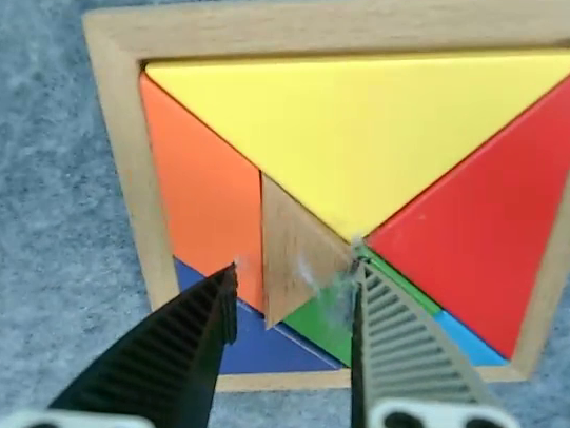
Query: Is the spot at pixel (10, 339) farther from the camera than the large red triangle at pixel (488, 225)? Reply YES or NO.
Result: YES
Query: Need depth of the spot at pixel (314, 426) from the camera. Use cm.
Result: 18.7
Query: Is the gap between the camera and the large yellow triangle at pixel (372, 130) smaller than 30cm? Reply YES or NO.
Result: YES
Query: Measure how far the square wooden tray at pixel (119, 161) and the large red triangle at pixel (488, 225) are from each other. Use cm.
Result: 9.7
